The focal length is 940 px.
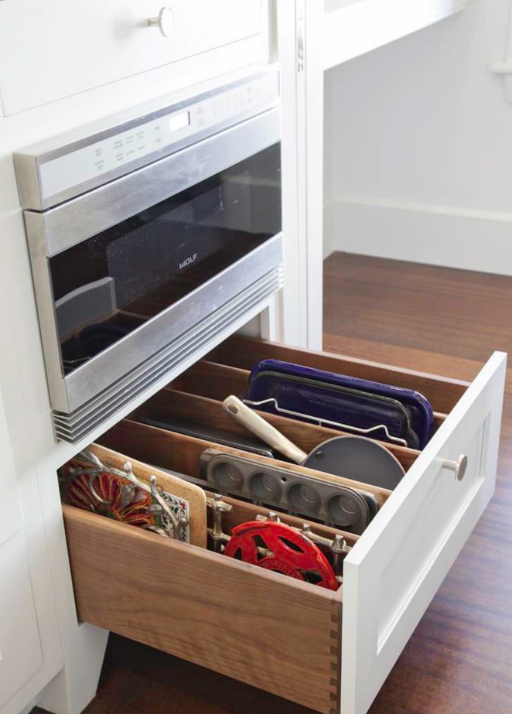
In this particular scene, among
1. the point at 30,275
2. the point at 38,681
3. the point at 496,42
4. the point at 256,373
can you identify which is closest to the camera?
the point at 30,275

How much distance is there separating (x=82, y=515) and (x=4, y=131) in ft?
1.60

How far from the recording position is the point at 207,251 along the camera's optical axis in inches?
53.9

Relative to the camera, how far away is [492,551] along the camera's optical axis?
164 cm

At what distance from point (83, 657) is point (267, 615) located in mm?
359

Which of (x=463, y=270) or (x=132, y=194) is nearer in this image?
(x=132, y=194)

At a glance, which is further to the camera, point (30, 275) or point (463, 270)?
point (463, 270)

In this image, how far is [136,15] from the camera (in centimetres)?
111

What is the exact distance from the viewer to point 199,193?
1.31 meters

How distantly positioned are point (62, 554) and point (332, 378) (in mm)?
488

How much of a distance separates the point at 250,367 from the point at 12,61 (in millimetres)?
800

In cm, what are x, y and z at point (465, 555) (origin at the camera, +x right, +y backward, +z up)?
(36, -163, -35)

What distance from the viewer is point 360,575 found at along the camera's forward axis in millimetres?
1002

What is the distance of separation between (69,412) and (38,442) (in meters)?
0.05

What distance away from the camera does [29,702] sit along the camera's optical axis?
124 centimetres

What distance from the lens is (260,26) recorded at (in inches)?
54.9

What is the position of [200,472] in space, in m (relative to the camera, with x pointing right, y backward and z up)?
(-0.08, -1.31, -0.16)

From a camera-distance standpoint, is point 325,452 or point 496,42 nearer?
point 325,452

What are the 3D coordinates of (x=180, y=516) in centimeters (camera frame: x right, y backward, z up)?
(-10, -121, -20)

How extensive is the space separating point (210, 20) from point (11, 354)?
55cm

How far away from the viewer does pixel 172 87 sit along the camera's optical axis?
1.21 meters

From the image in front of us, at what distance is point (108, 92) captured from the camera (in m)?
1.09

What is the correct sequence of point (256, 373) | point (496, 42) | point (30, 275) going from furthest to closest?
point (496, 42) > point (256, 373) > point (30, 275)
